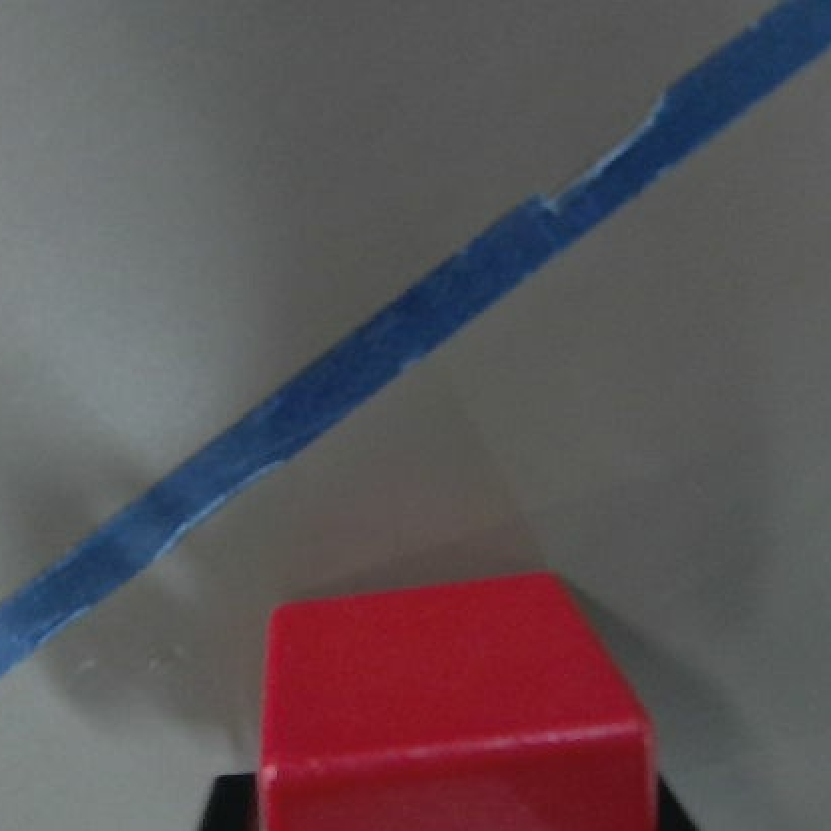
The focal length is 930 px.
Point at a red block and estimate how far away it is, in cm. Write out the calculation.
Position in the image: (460, 783)
Opposite edges: (261, 768), (653, 768)
Apparent size = 653 - 261 = 392 px
Real size: about 4.7 cm
Distance = focal length * real size / apparent size = 930 * 4.7 / 392 = 11.2 cm
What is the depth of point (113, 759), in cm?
16.5
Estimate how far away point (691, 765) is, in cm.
17.2
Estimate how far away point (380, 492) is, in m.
0.153
